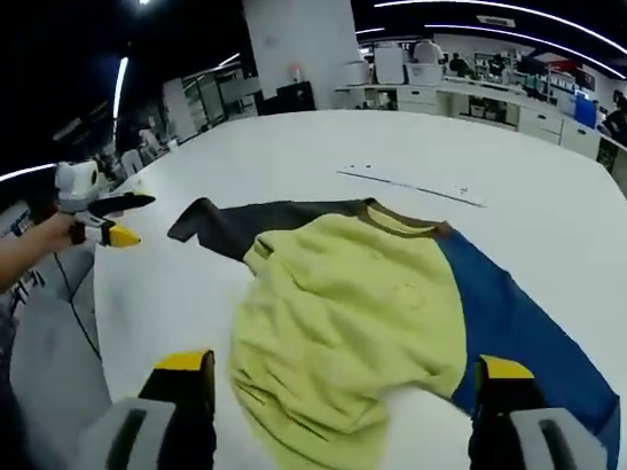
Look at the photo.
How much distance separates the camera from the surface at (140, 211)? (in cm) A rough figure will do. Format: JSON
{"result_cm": 63}
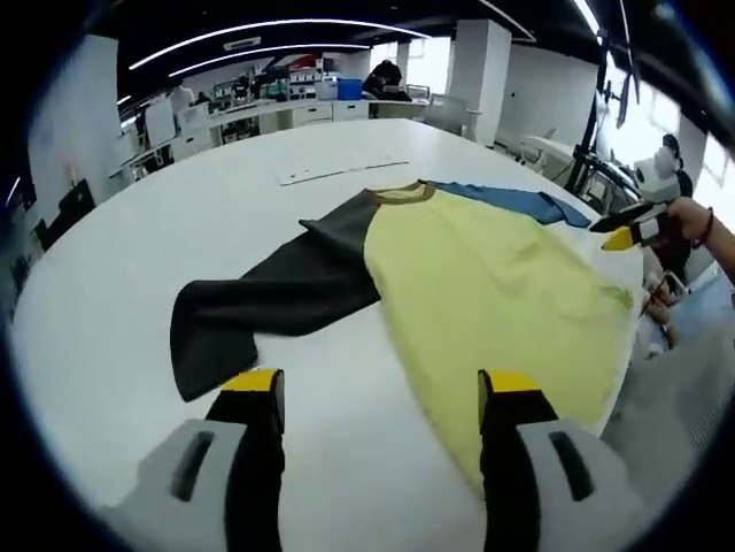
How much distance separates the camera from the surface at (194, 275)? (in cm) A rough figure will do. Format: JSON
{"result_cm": 23}
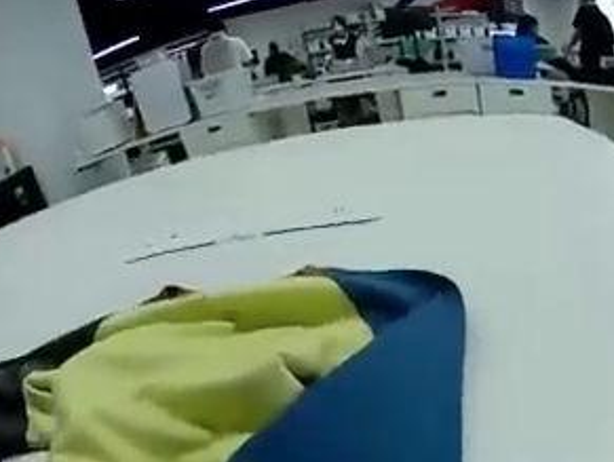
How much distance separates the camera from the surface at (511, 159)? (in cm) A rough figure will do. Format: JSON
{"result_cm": 61}
